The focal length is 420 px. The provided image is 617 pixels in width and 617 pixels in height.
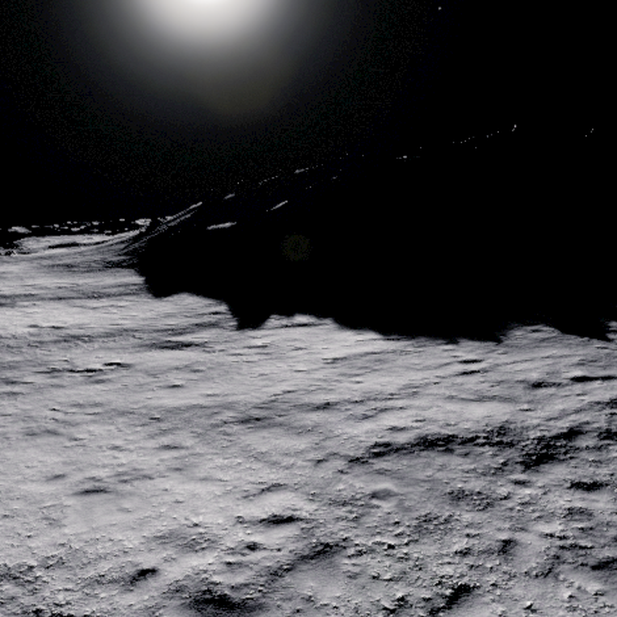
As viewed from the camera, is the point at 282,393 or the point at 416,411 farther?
the point at 282,393

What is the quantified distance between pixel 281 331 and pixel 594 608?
16.5m

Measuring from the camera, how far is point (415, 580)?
618cm

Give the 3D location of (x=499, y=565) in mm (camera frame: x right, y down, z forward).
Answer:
(2965, 3998, 6286)

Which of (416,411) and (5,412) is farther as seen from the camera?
(5,412)

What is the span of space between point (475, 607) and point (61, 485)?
27.5 feet

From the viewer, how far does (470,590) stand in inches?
234

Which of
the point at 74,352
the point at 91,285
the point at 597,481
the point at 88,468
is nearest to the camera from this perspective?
the point at 597,481

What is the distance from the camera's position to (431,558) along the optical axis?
657cm

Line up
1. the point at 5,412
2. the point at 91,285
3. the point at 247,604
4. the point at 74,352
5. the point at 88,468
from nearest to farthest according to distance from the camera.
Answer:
the point at 247,604, the point at 88,468, the point at 5,412, the point at 74,352, the point at 91,285

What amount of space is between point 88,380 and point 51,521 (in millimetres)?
8552

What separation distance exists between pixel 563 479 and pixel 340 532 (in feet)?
14.9

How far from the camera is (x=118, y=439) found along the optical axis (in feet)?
36.2

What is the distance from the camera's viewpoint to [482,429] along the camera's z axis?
33.1 feet

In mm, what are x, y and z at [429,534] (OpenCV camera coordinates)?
(2100, 3928, 7045)

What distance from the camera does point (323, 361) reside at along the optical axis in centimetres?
1611

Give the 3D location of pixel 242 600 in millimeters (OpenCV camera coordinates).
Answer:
(-956, 4268, 5989)

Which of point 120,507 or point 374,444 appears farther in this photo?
point 374,444

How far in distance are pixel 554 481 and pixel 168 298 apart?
96.6ft

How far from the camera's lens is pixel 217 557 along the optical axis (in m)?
6.84

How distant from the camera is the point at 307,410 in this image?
1202cm

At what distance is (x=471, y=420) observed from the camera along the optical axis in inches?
416

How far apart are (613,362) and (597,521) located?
25.0ft
